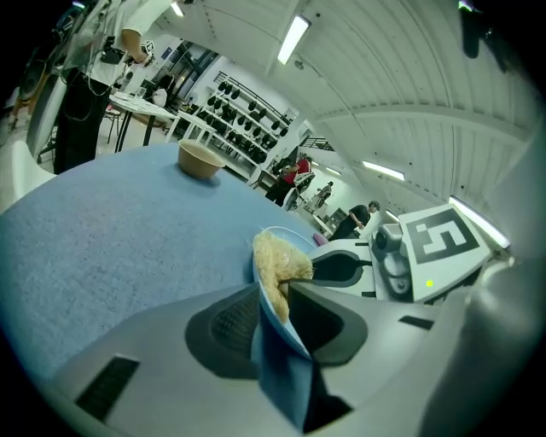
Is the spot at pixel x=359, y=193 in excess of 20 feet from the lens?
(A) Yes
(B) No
B
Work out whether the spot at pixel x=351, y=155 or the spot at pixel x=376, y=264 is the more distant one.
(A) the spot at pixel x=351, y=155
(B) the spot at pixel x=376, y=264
A
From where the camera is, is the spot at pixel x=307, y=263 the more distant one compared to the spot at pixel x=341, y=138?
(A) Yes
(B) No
B
